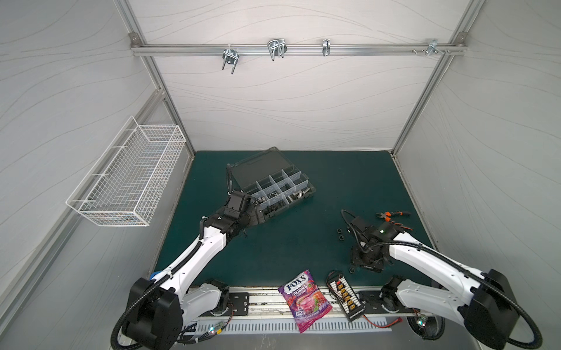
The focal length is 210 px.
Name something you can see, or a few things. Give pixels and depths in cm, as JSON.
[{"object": "clear plastic organizer box", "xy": [272, 181], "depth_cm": 105.5}, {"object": "orange black side cutters", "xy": [386, 215], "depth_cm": 96.8}, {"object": "black parallel charging board", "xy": [337, 284], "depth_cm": 77.8}]
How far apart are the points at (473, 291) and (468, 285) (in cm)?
1.1
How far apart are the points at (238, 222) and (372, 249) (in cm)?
38.9
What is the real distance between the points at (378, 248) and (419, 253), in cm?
9.6
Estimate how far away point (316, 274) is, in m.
0.81
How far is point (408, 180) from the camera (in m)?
1.18
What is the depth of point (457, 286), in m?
0.44
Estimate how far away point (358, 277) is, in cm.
82.2
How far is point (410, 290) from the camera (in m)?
0.61
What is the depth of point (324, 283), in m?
0.80
